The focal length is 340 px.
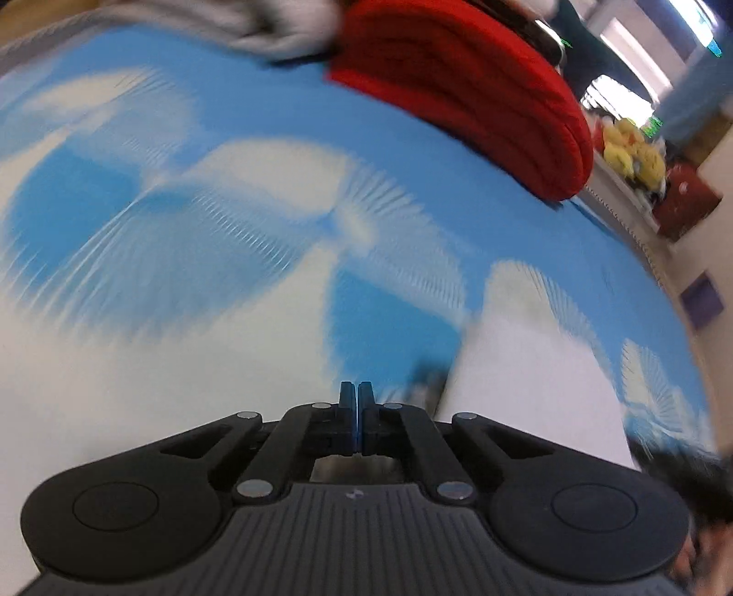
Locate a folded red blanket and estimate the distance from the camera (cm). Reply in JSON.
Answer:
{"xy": [458, 92], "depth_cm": 51.1}

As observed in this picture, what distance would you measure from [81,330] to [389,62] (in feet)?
1.981

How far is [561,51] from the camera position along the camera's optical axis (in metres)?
0.479

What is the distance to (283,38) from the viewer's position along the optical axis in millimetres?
437

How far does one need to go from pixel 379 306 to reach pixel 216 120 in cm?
28.2

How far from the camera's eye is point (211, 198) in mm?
264

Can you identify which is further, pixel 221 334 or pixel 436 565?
pixel 221 334

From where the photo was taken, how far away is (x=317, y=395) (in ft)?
0.705

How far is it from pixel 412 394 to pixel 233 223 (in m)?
0.194

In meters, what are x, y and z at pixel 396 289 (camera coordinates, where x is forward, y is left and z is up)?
(0.299, -0.036, 0.016)

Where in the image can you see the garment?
(541, 390)

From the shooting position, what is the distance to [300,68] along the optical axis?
505 mm

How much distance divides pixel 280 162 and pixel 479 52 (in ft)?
1.351

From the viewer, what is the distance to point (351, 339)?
251 mm

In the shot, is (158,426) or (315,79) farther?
(315,79)

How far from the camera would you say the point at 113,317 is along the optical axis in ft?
0.589

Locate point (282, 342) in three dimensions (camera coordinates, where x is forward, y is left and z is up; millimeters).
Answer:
(225, 49, -24)

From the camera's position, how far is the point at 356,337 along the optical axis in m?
0.253
